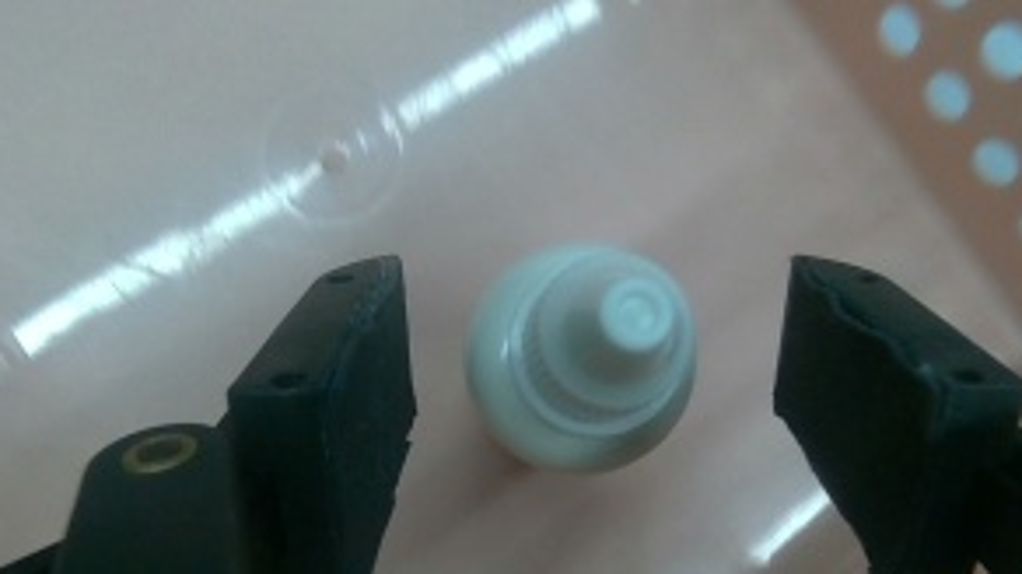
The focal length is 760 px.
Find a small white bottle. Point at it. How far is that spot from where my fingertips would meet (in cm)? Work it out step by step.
Where the fingertips would meet: pixel (591, 331), depth ≈ 10.8 cm
Small white bottle: pixel (568, 306), depth ≈ 11.2 cm
Forward = object depth - fingertip depth = 11.2 - 10.8 = 0.4 cm
Right of the fingertips ≈ -0.3 cm
Down from the fingertips ≈ -0.4 cm
Total distance = √(forward² + right² + down²) = √(0.4² + (-0.3)² + (-0.4)²) = 0.6 cm
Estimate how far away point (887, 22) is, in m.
0.14
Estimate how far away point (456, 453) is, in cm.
14.4
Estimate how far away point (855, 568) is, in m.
0.15
